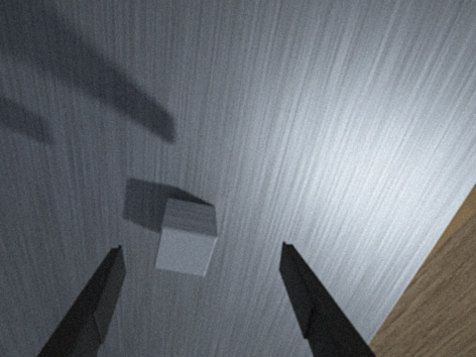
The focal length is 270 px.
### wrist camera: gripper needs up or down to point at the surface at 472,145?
up

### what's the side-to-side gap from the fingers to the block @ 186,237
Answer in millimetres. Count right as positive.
-8

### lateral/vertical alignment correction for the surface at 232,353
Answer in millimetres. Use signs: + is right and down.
[30, 186]

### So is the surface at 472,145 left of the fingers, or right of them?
right

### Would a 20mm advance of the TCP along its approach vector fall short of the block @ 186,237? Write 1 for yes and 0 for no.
1

